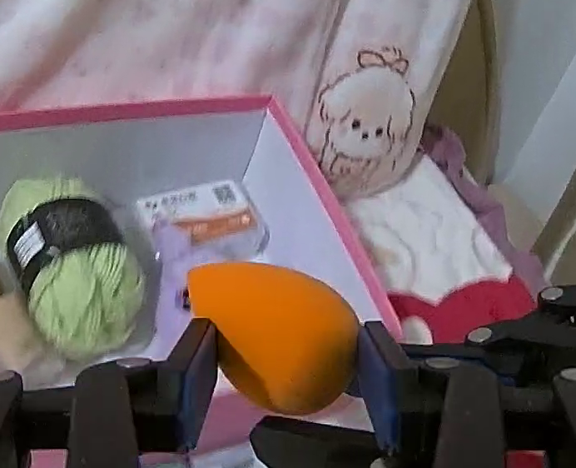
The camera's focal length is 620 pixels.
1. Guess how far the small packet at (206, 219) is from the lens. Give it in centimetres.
That's 45.6 cm.
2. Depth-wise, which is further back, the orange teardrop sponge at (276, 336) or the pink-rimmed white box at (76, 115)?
The pink-rimmed white box is further away.
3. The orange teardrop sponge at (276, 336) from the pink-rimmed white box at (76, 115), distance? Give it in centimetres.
~29.6 cm
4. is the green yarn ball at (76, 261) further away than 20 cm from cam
yes
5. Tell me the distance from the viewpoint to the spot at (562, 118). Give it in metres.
The camera is 1.026 m from the spot at (562, 118).
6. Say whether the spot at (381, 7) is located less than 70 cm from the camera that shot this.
yes
